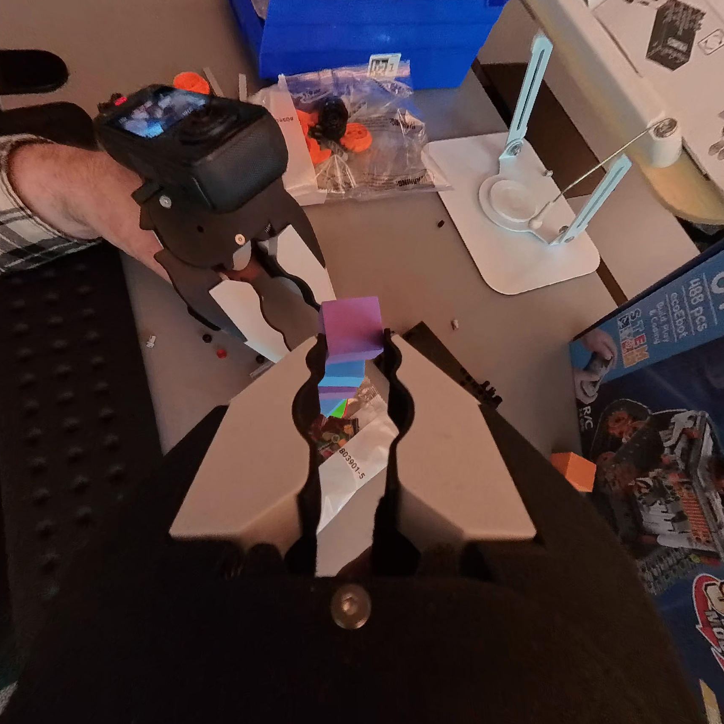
Prompt: Depth to the spot at pixel [89, 526], please.
Response: 8.8 in

Prompt: Can you see whether the spot at pixel [675, 459] or the spot at pixel [261, 473] is farther from the camera?
Response: The spot at pixel [675, 459]

Prompt: As seen in the photo, which lies farther from the camera: the spot at pixel [482, 113] or the spot at pixel [578, 23]?
Response: The spot at pixel [482, 113]

Prompt: From this vantage point, how far off is the spot at pixel [178, 420]?
Response: 10.8 in

Prompt: I need to know: is the spot at pixel [673, 617] over 20 in from the camera?
Response: Nope

Prompt: Report the point-to-point distance between the spot at pixel [675, 459] and the spot at pixel [673, 617].
Response: 4.1 in

Prompt: distance from the spot at pixel [261, 473] to the spot at pixel [178, 420]?
Response: 9.5 in

